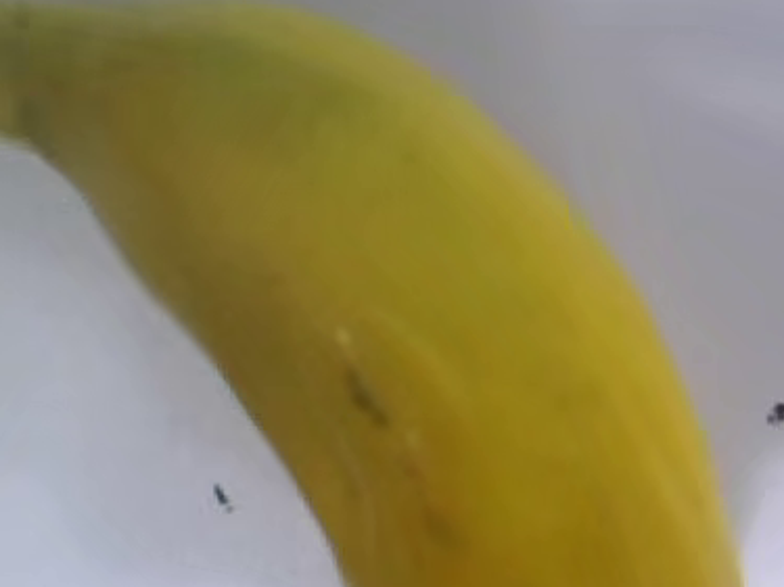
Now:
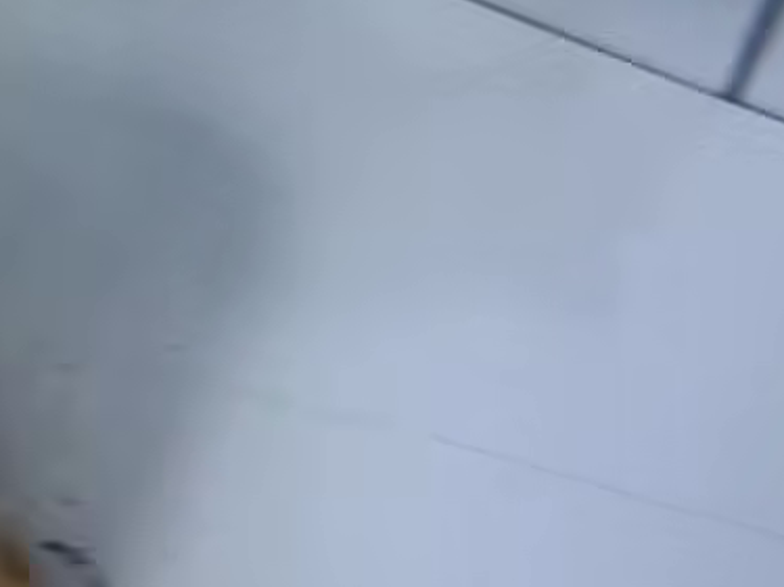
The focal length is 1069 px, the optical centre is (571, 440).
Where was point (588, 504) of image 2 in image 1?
out of view
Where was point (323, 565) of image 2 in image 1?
out of view
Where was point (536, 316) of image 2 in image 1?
out of view
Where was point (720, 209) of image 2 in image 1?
out of view
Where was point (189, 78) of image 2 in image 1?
out of view
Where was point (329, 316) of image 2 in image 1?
out of view
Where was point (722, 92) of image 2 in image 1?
out of view
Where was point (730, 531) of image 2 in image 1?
out of view
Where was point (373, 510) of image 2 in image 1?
out of view
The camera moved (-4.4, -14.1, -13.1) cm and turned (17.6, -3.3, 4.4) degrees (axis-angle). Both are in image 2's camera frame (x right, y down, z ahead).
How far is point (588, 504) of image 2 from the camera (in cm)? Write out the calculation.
In image 1: out of view, so can't triangulate
Estimated depth ~ 29.6 cm
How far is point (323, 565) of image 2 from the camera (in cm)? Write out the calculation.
In image 1: out of view, so can't triangulate
Estimated depth ~ 29.4 cm
